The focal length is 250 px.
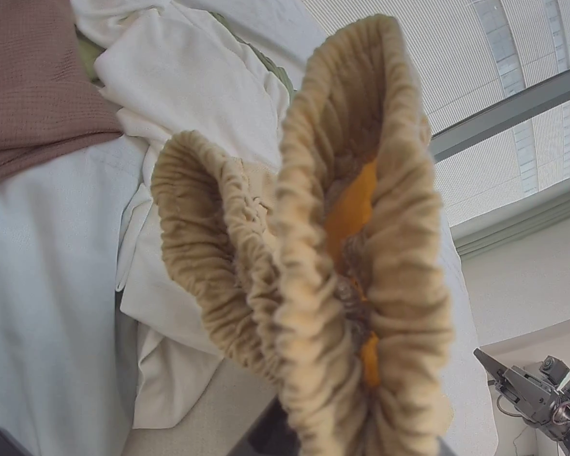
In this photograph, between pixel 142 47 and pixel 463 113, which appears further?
pixel 463 113

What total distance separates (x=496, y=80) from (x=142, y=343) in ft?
5.402

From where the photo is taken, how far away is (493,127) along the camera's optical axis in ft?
3.254

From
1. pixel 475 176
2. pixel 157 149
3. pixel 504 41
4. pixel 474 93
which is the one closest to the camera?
pixel 157 149

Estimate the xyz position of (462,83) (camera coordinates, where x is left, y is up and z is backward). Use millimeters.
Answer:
(-888, 775, -979)

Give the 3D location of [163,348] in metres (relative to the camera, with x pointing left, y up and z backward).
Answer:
(0.065, -0.062, -0.120)

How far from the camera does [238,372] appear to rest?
15.3cm

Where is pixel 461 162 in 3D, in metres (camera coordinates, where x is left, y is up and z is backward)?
(-1.049, 0.409, -1.245)

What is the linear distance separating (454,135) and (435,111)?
0.182 m

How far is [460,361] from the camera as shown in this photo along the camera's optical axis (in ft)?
1.649

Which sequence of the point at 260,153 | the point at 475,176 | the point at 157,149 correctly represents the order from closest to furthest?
the point at 157,149 → the point at 260,153 → the point at 475,176

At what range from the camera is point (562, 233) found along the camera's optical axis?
1.182 m

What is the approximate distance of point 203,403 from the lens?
13.1 centimetres

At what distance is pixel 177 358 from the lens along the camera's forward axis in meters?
0.124

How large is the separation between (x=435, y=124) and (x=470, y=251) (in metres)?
1.105

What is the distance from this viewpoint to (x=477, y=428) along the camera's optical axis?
45.0cm

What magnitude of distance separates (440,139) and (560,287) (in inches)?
57.00

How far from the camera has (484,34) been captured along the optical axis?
0.753 m

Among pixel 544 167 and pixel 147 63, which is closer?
pixel 147 63

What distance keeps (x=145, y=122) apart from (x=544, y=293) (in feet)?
7.416

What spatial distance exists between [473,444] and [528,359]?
194.1 cm

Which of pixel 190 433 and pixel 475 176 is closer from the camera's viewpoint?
pixel 190 433

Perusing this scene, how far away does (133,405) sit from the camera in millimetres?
101
